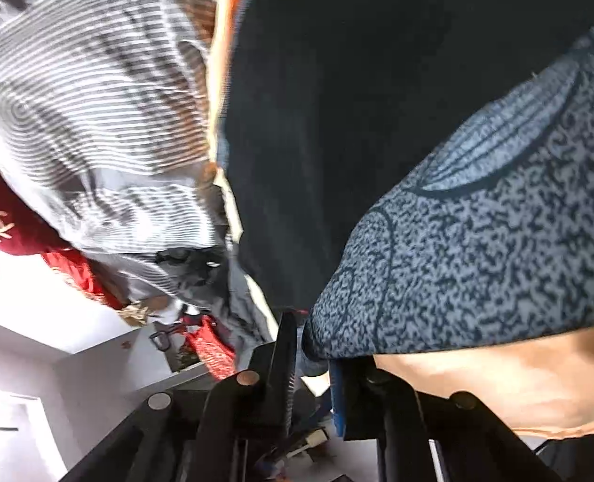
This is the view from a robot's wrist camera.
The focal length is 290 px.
the spot at (122,305) range from camera: 107.7 centimetres
camera-to-spot at (174,235) distance: 70.3 centimetres
camera depth of the spot at (288,376): 8.3 centimetres
nearer of the spot at (218,357) and the spot at (202,17): the spot at (202,17)
